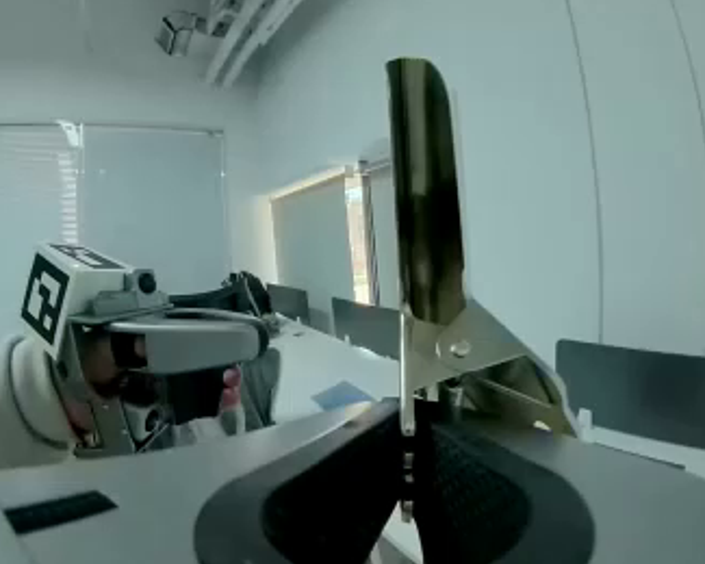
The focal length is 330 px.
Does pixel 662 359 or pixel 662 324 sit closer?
pixel 662 359

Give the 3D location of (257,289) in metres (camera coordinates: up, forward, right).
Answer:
(-0.056, 2.164, -0.630)

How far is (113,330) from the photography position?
195mm

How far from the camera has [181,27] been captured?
6.884 ft

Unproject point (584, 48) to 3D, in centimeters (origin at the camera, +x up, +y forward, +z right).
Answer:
(66.4, 65.4, 65.8)

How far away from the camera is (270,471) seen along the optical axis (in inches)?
2.82

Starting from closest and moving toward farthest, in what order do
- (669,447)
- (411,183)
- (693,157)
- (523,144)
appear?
(411,183) < (693,157) < (669,447) < (523,144)

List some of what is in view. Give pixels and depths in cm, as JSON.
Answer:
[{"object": "dark flat blade", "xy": [421, 194], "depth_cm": 8.8}]

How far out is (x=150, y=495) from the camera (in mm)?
57

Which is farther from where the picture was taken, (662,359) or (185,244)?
(185,244)

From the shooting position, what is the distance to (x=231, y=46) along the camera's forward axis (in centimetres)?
201.2

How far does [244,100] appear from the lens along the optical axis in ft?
8.91

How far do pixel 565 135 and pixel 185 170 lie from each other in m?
2.79

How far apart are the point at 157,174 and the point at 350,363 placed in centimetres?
226.7

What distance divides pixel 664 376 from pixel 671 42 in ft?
2.82

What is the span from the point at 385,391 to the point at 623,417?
0.80 m

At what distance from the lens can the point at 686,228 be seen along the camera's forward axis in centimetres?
55.8

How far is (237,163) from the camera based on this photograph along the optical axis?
2778 mm
